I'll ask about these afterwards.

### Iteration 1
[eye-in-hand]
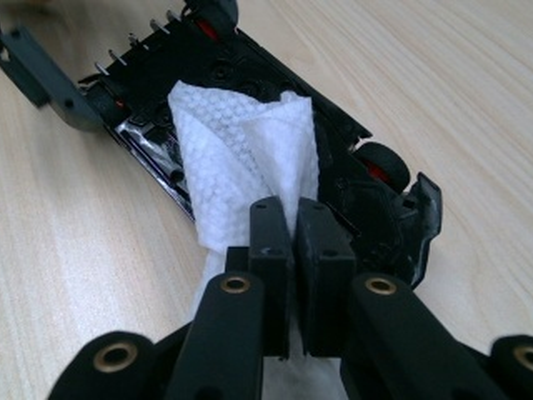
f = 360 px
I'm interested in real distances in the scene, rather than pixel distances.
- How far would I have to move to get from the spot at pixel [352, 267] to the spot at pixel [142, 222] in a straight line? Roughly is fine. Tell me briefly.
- It comes to 4 in.
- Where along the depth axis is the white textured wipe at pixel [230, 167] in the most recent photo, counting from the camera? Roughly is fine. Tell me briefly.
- The depth is 4 in.

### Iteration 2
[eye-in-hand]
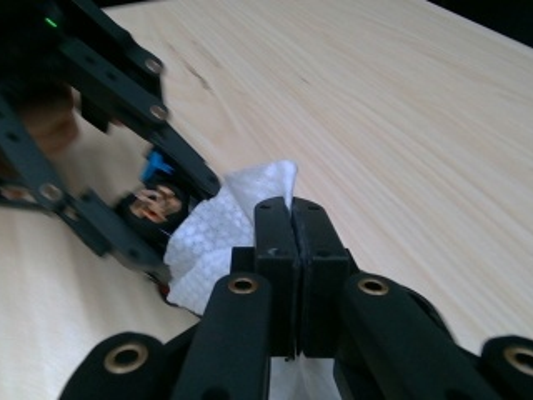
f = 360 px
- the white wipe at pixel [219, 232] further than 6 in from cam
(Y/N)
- N

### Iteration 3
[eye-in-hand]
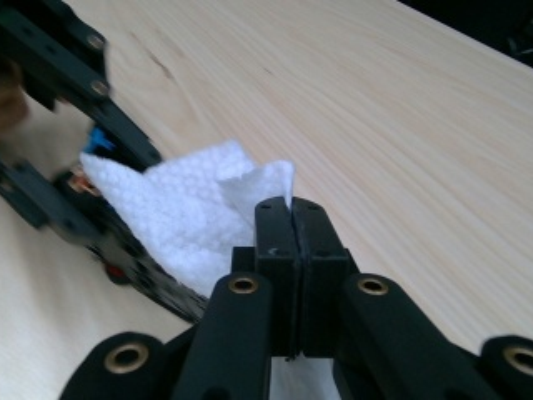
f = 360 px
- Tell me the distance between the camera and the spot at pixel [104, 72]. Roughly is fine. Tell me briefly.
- Depth: 6 in.
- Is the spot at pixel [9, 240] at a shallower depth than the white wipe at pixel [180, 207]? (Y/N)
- N
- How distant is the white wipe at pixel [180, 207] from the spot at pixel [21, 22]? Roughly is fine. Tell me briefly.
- About 4 in, straight-line.
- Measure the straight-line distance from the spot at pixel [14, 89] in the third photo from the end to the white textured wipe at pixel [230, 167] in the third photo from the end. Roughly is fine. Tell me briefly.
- Somewhere around 6 in.
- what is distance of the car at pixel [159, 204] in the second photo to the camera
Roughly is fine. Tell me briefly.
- 5 in.
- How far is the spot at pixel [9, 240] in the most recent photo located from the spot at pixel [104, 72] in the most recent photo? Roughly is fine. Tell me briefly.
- Somewhere around 4 in.
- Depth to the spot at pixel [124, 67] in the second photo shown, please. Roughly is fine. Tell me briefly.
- 6 in, roughly.
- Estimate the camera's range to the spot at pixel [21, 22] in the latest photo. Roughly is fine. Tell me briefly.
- About 5 in from the camera.
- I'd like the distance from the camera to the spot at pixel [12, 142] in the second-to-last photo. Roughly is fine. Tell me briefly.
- Depth: 5 in.
